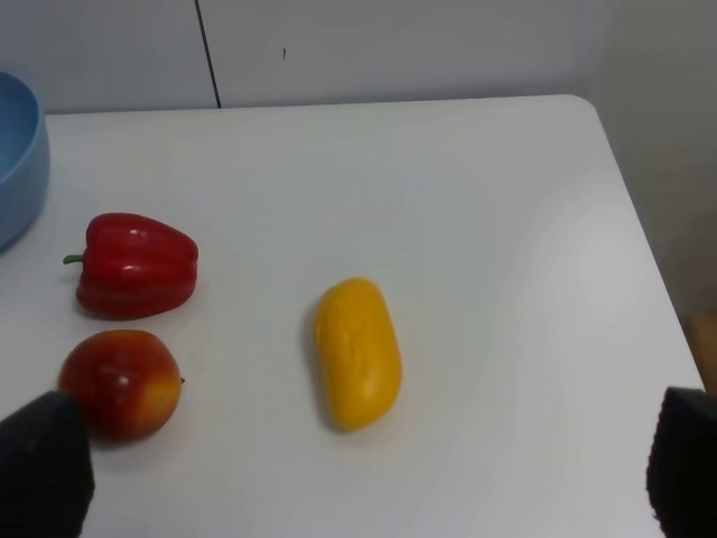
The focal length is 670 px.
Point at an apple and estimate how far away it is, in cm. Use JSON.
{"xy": [119, 385], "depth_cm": 43.5}
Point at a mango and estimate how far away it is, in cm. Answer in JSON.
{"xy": [356, 353], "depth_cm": 47.1}
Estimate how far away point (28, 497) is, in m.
0.098
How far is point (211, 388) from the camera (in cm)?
50.9
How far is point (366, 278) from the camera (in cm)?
52.6
